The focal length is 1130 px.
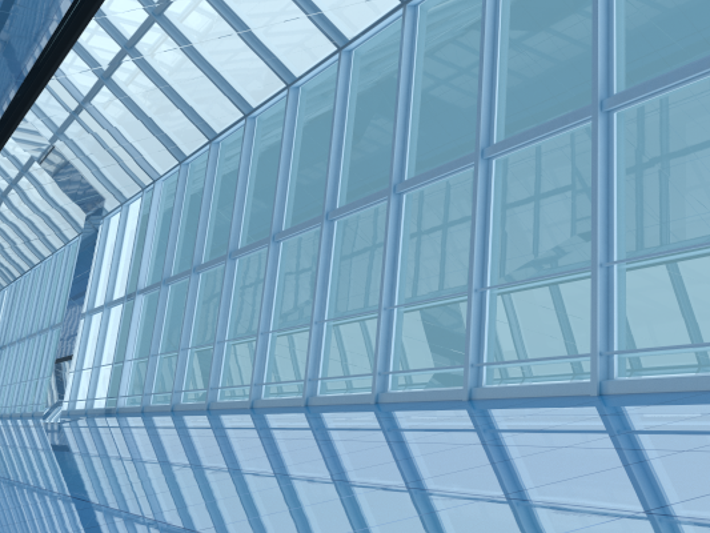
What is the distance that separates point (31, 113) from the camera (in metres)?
12.5

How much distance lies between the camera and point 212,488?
23.7 ft

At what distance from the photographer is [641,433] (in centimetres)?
646

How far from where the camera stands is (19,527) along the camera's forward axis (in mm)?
6877

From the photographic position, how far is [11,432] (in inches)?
890

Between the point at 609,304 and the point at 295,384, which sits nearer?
the point at 609,304

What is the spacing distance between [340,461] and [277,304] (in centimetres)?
2720

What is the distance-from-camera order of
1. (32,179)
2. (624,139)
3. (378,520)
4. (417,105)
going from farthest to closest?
1. (624,139)
2. (417,105)
3. (32,179)
4. (378,520)

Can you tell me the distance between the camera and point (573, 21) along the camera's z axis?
46.7 m

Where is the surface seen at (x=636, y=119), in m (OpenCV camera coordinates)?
(11.54, -5.97, 46.92)

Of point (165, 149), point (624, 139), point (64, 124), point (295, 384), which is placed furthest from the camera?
point (624, 139)

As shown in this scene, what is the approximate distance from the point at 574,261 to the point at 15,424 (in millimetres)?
22381

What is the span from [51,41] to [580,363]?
1338 inches

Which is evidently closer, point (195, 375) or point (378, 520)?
point (378, 520)

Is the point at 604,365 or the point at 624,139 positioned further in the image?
the point at 624,139

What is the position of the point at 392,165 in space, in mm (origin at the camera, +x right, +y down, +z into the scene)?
(437, -1158, 13365)

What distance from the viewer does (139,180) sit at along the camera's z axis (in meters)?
23.3

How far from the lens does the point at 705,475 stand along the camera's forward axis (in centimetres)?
482

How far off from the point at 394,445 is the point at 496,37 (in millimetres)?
5259

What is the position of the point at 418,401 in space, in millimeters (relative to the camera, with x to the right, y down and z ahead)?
(623, 1263, 12035)

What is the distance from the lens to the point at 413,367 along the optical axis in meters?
36.3

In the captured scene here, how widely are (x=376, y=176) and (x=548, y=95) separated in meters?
10.3

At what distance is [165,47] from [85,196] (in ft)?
38.9
